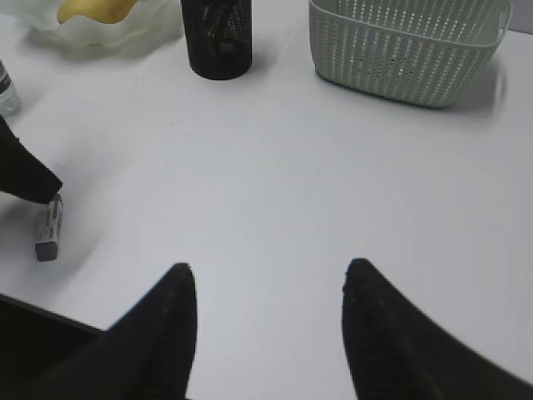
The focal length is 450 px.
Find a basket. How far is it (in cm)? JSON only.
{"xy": [416, 51], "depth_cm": 45.0}
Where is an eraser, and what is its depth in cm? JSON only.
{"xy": [48, 243], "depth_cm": 37.3}
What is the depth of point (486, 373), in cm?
7.1
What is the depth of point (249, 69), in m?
0.537
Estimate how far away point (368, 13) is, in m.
0.582
